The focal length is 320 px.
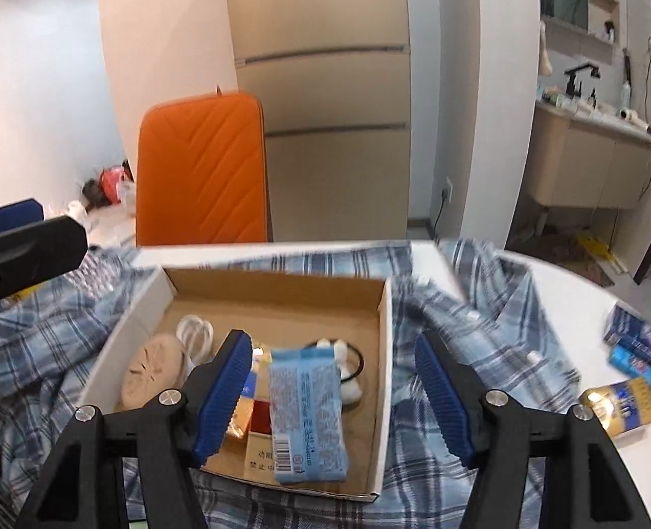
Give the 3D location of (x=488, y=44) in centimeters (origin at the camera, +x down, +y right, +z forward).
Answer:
(-70.0, 52.0, 72.1)

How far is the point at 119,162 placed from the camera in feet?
8.799

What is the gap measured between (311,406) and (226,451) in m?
0.098

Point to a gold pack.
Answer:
[620, 404]

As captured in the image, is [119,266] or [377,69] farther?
[377,69]

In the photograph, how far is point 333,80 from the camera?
79.3 centimetres

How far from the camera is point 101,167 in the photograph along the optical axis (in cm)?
250.0

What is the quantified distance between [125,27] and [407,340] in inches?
71.34

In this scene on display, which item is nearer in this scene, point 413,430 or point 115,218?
point 413,430

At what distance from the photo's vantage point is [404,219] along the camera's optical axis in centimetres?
108.7

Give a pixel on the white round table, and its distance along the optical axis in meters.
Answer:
(563, 296), 0.286 meters

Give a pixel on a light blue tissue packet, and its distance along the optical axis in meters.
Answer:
[306,414], 0.162 meters

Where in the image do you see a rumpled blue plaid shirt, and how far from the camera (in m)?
(487, 317), 0.271 m

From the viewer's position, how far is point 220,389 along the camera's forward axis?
0.084 m

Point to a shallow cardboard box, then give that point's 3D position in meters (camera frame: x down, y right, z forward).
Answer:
(272, 286), at (0.022, -0.051, 0.300)

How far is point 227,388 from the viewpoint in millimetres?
89

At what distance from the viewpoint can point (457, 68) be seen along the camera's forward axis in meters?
0.965

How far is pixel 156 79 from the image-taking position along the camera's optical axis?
1198 millimetres

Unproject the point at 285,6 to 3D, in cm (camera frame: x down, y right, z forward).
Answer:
(-71.4, -11.9, 65.1)

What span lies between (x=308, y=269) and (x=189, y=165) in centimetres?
38.1

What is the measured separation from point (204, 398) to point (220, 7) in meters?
1.553

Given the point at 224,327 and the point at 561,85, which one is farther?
the point at 561,85
